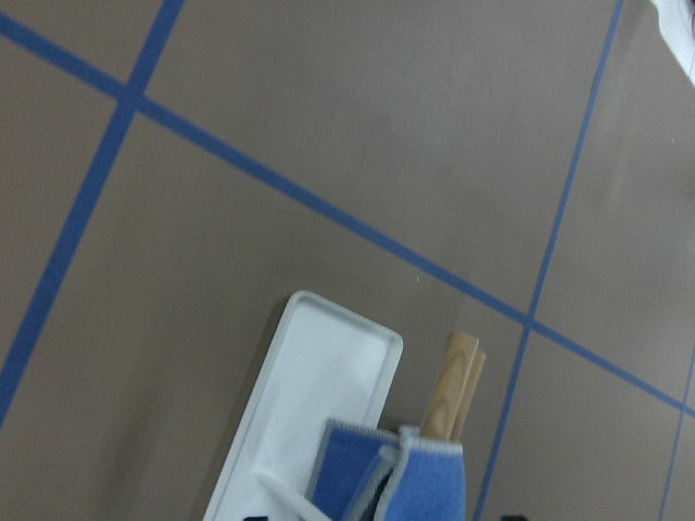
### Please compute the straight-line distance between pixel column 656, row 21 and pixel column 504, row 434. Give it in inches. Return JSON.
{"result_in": 20.9}

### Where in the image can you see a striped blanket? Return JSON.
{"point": null}

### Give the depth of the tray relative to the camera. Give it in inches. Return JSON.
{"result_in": 14.1}

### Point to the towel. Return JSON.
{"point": [403, 478]}

